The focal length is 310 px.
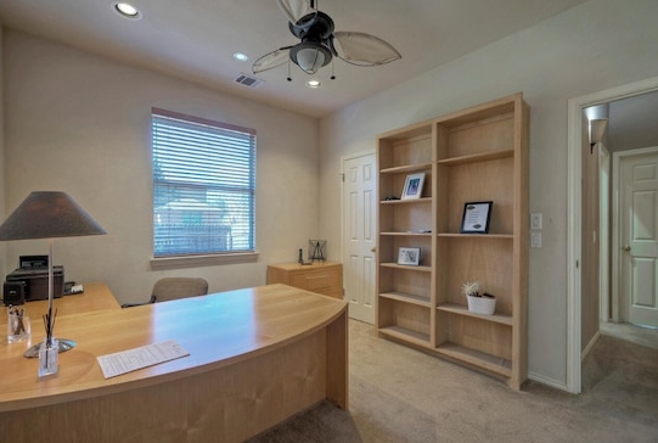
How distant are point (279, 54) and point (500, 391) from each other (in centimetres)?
296

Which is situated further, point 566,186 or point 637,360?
point 637,360

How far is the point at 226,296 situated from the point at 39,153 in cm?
226

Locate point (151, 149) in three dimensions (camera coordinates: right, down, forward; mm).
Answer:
(-1903, -781, 3333)

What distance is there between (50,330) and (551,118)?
10.9 feet

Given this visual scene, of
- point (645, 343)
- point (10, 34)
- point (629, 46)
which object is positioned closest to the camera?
point (629, 46)

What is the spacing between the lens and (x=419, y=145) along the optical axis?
333 cm

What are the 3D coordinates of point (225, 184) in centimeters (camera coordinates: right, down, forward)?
(-130, -47, 390)

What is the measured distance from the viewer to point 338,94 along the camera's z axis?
12.7ft

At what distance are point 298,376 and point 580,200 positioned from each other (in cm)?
241

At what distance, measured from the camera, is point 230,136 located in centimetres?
392

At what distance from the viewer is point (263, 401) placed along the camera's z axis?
1.78 metres

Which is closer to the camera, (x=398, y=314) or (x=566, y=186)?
(x=566, y=186)

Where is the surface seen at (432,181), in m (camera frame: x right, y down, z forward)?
(0.99, -0.38, 2.93)

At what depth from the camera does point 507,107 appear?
2497 mm

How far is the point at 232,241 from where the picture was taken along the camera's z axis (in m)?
3.97

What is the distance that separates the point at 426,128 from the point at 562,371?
2.35 meters

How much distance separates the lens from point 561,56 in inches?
92.5

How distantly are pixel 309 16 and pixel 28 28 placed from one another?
2547mm

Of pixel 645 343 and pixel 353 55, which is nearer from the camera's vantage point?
pixel 353 55

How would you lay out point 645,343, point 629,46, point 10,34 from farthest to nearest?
point 645,343 → point 10,34 → point 629,46

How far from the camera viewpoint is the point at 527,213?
2487 millimetres

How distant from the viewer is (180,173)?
3551 mm
